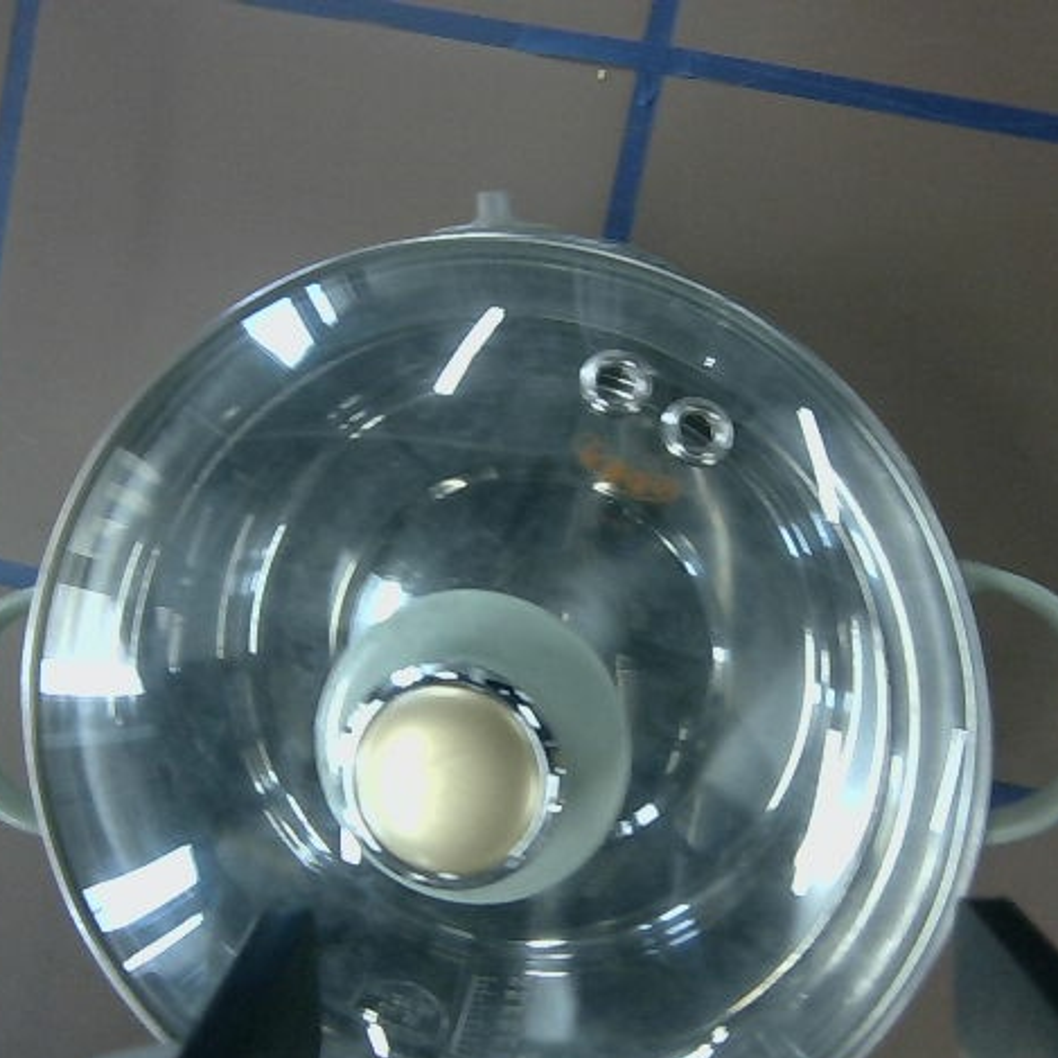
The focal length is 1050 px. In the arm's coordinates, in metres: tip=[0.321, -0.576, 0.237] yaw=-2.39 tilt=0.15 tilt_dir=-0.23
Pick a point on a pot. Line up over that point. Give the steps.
Pot: at (501, 614)
Going straight down, the gripper lands at: (631, 807)
Gap right in the picture ≈ -0.027 m
Gap up in the picture ≈ 0.043 m
Picture right, in the arm's axes = (cos(yaw), sin(yaw)) = (cos(-2.39), sin(-2.39)) = (-0.731, -0.683)
Picture up, in the arm's axes = (-sin(yaw), cos(yaw)) = (0.683, -0.731)
Move = gap right × picture right + gap up × picture up = -0.027 × (-0.731, -0.683) + 0.043 × (0.683, -0.731) = (0.049, -0.013) m
New position = tip + move = (0.321, -0.576) + (0.049, -0.013) = (0.370, -0.589) m
Length of the move = √(0.049² + (-0.013)²) = 0.051 m
Already lined up (within 0.02 m)? 0.051 ≥ 0.02, so no
